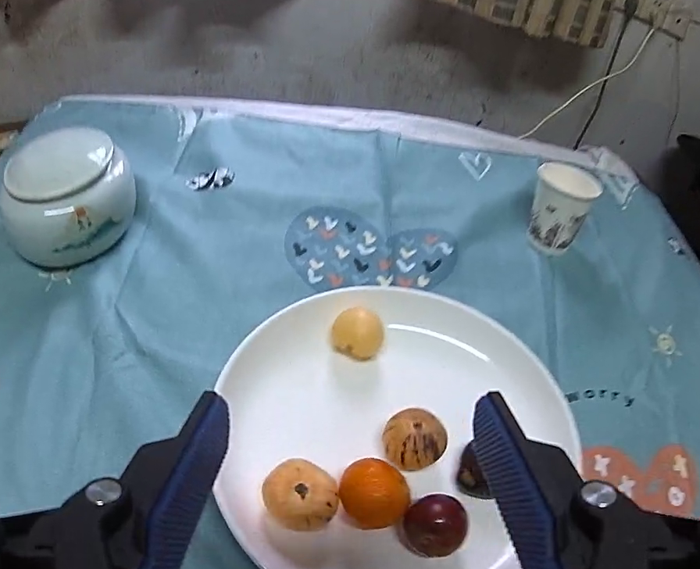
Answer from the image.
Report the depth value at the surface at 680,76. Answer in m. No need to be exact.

about 0.97 m

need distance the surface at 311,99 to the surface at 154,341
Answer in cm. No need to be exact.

about 86 cm

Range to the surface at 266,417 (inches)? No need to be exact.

about 12 in

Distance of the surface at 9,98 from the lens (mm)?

about 932 mm

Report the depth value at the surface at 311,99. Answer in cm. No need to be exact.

about 106 cm

